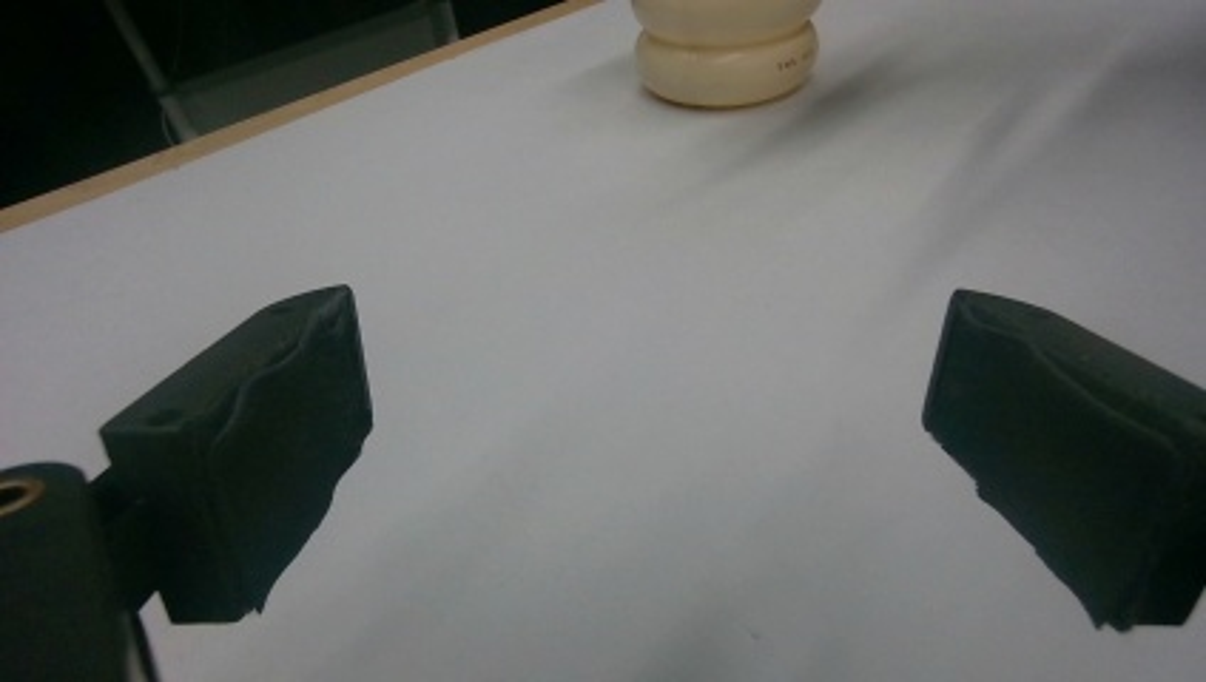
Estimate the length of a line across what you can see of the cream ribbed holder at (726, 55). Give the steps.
Actual size ≈ 9.8 cm
Edges: (635, 53), (814, 53)
Size in the image = 814 - 635 = 179 px
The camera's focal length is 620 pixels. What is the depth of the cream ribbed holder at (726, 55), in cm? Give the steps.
Depth = focal length · actual size / size in the image = 620 · 9.8 / 179 = 33.9 cm
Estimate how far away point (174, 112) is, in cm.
147.0
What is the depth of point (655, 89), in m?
0.352
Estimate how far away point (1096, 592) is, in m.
0.068
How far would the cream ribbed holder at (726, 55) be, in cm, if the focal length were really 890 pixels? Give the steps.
Depth = focal length · actual size / size in the image = 890 · 9.8 / 179 = 48.7 cm
